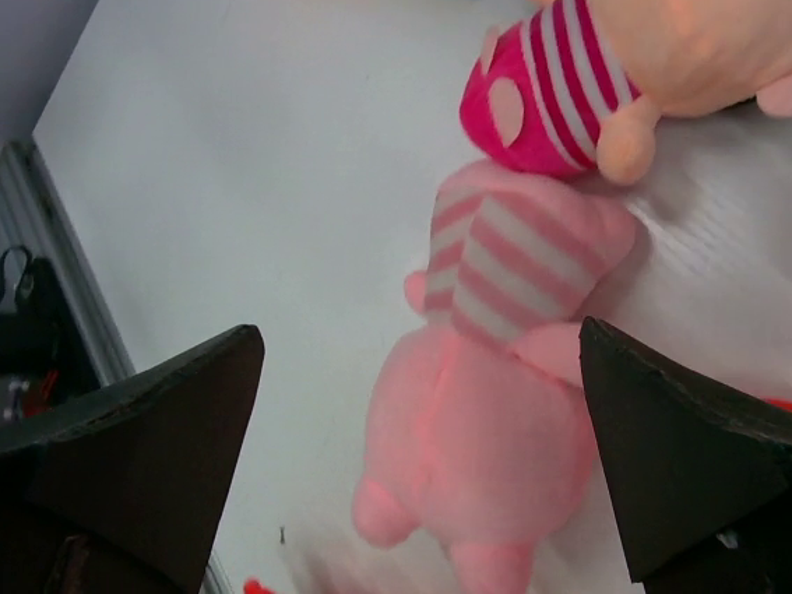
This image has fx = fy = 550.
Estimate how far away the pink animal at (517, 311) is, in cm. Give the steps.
True size ~ 16.7 cm
Opposite edges: (446, 551), (556, 182)
Apparent size = sqrt((556 - 446)**2 + (551 - 182)**2) = 385 px
Distance from the camera = focal length * true size / apparent size = 550 * 16.7 / 385 = 23.9 cm
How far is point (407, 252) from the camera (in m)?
0.347
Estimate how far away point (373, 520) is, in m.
0.262
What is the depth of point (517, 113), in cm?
24.1
